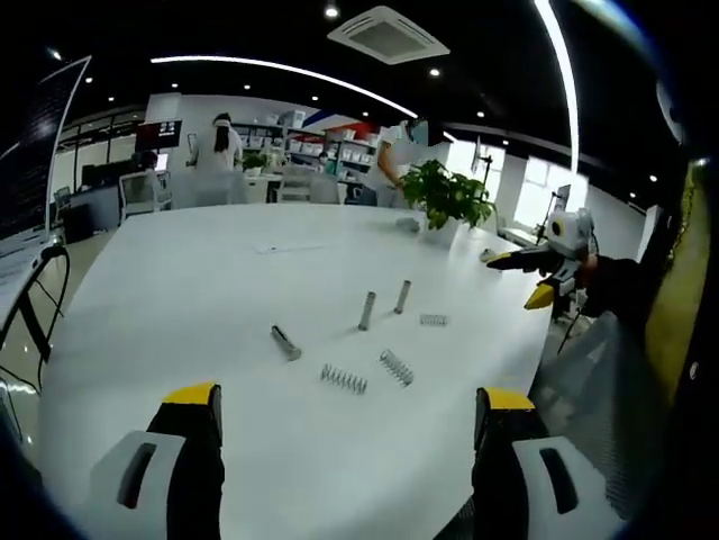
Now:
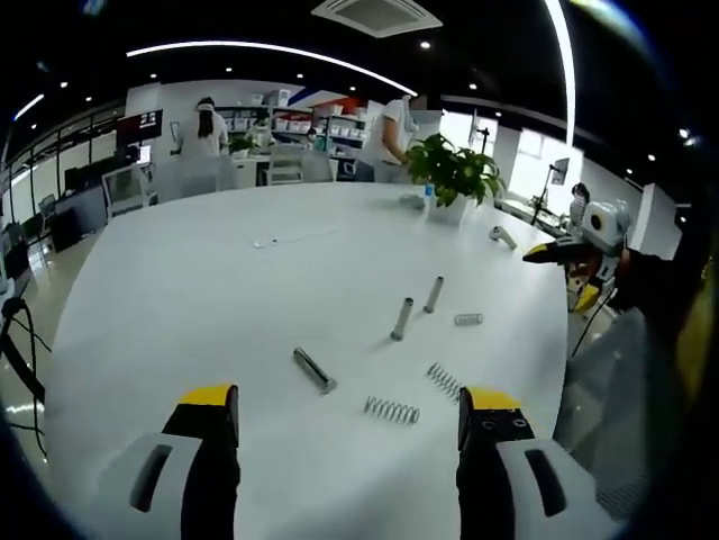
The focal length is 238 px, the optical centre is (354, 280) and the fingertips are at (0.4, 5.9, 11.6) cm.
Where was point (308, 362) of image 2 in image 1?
[281, 335]
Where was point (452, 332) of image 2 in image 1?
[417, 329]
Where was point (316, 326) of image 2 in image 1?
[295, 314]
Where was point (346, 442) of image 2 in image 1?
[301, 397]
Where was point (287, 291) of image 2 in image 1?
[276, 287]
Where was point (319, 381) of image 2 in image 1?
[287, 350]
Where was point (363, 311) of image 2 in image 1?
[338, 306]
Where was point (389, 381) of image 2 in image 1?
[348, 358]
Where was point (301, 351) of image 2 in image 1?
[278, 327]
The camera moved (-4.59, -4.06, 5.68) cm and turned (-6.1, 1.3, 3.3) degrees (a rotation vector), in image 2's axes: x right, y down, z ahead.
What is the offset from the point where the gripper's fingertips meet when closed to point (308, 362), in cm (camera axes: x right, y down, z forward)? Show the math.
In image 1: (281, 335)
Lens distortion: small
Corrected for the turn = (281, 335) rotated by (6.1, -1.3, -3.3) degrees = (279, 313)
Disparity in y = 313 - 362 = -49 px
Pixels from centre = 313 - 280 = 33 px
Depth = (focal length * move down - pixels from centre * move ahead) / disparity = (238 * (-4.06) - 33 * 5.68) / (-49) = (-966.28 - 187.44) / (-49) = -1153.72 / (-49) = 23.5 cm
Right of the camera ≈ -4.8 cm
Down from the camera ≈ 8.6 cm
From the fingertips = (right, down, depth) - fingertips = (-4.8, 8.6, 23.5) - (0.4, 5.9, 11.6) = (-5.2, 2.7, 11.9) cm
Is that point where the fingertips would close? no
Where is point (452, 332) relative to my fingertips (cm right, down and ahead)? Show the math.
In image 1: (417, 329)
Lens distortion: too large to triangulate
Estimated depth ≈ 31.5 cm
Right of the camera ≈ 14.0 cm
Down from the camera ≈ 7.4 cm
From the fingertips = (right, down, depth) - fingertips = (14.0, 7.4, 31.5) - (0.4, 5.9, 11.6) = (13.6, 1.5, 19.9) cm
Is that point where the fingertips would close? no
